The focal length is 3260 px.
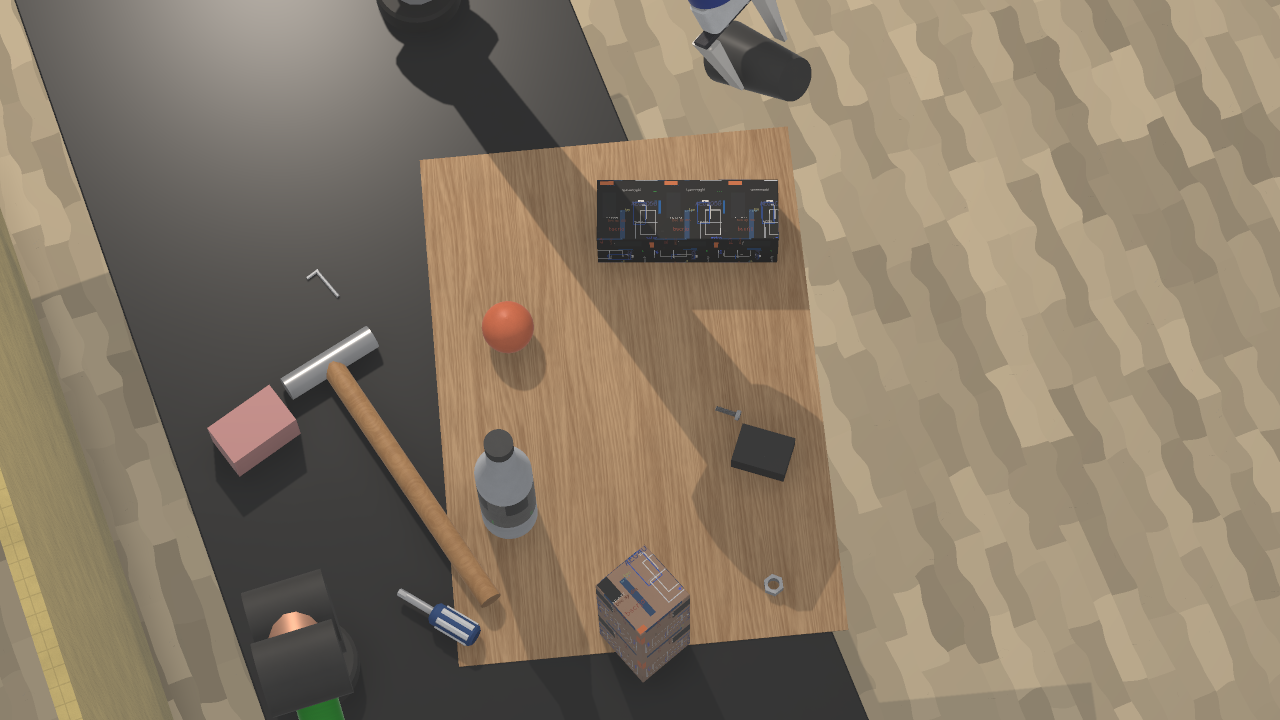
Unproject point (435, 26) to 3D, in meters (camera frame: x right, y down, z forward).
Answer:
(-0.231, -0.378, 3.686)

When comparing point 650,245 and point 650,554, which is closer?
point 650,554

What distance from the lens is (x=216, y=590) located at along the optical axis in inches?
165.25

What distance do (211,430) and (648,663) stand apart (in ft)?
1.760

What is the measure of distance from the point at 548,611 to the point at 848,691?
32.9cm

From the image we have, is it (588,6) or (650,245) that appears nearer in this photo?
(650,245)

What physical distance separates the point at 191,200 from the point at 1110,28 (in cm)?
144.0

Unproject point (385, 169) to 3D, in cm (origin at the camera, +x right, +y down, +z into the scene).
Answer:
(-28.4, -21.3, 363.8)

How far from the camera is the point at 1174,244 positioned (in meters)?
4.347

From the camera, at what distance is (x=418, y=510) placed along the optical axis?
11.412 feet

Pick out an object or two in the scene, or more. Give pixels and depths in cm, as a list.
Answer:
- box (643,613): 326.3 cm

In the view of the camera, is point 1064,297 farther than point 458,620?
Yes

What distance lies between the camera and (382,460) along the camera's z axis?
3.503 meters

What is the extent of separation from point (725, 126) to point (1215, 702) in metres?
1.011

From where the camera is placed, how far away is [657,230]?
11.592ft

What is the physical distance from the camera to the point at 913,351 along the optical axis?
4299 mm

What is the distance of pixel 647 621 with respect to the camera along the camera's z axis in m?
3.260

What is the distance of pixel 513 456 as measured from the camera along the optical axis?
10.842 feet
